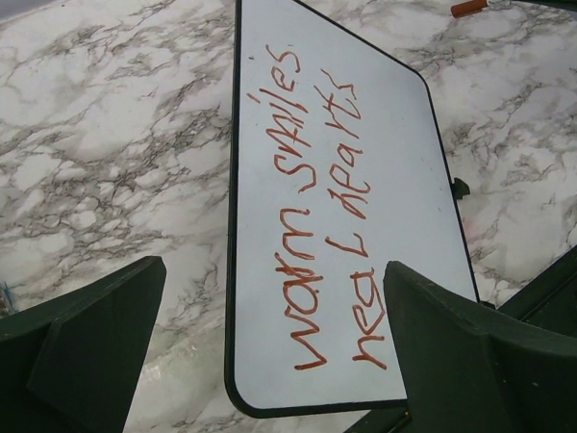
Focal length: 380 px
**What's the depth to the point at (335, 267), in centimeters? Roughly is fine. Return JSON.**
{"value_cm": 31}

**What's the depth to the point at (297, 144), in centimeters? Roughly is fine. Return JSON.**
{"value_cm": 34}

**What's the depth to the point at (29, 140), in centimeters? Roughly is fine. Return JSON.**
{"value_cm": 48}

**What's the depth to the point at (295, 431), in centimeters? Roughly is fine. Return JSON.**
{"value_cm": 38}

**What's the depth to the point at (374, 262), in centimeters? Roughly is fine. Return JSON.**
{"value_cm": 34}

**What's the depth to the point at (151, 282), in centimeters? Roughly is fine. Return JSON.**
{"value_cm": 14}

